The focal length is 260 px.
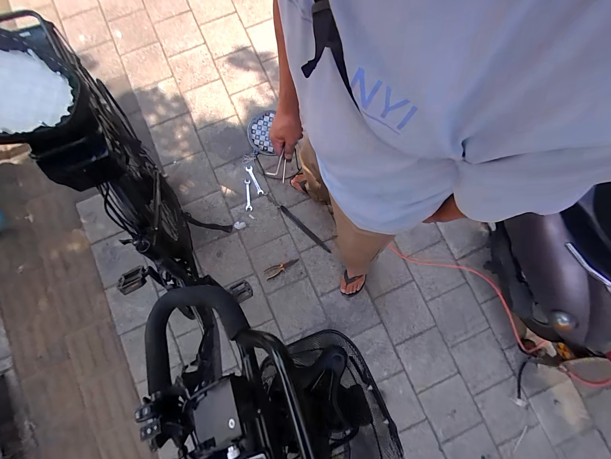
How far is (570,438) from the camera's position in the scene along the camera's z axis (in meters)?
1.25

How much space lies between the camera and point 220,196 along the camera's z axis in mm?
1409

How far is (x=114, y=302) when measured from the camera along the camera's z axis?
1.29 m

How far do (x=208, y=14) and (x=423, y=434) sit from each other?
256.9cm

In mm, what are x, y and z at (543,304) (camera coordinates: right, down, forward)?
(870, 272, 949)

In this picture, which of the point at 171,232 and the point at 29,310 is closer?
the point at 171,232

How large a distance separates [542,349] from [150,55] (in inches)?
104.16

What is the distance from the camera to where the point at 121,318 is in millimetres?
1263

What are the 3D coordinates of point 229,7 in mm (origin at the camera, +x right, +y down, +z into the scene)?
(-454, -1330, 1558)

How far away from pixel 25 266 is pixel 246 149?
1.25 meters

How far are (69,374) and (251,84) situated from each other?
1774 mm

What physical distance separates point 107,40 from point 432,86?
2076 mm

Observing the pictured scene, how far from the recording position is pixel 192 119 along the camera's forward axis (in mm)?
1477

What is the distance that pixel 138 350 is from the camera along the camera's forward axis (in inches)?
49.51

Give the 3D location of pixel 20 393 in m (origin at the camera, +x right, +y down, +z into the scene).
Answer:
(-1.327, 0.763, 1.210)

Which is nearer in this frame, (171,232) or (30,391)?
(171,232)

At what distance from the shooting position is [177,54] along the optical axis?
5.016 feet

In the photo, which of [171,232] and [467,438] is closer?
[171,232]

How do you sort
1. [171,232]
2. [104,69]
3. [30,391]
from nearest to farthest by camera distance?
[171,232]
[30,391]
[104,69]

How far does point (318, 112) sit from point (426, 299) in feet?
4.23

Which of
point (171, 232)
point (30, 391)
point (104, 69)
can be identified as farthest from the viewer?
point (104, 69)

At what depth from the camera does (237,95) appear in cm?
149.0

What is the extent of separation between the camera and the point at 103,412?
1.22 meters
